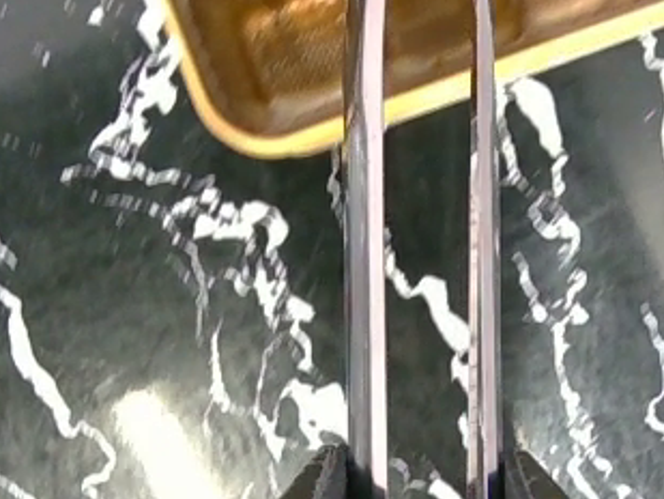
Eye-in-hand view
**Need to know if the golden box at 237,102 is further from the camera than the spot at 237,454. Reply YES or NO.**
NO.

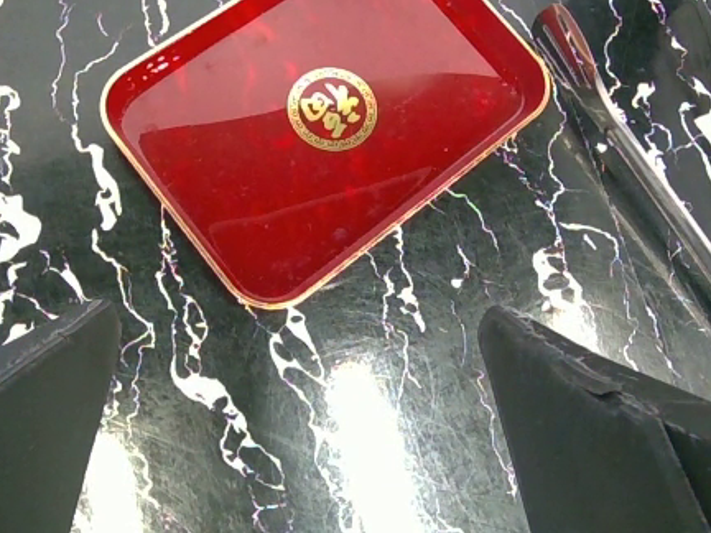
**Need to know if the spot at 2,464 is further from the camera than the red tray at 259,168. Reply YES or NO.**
NO.

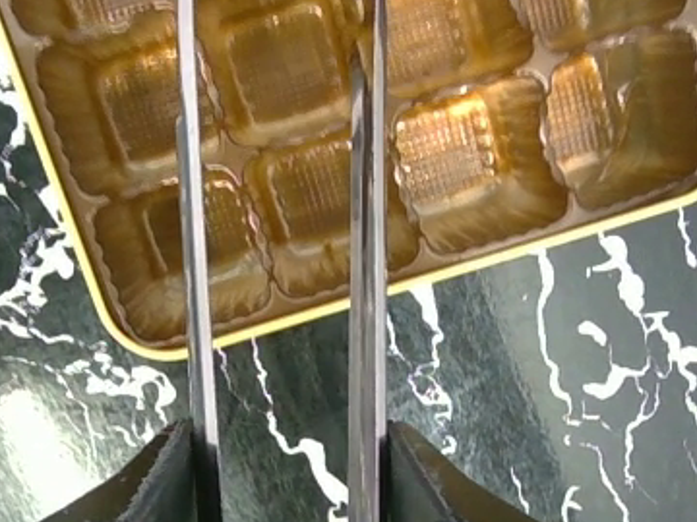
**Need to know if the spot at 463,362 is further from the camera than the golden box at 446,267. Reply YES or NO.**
YES.

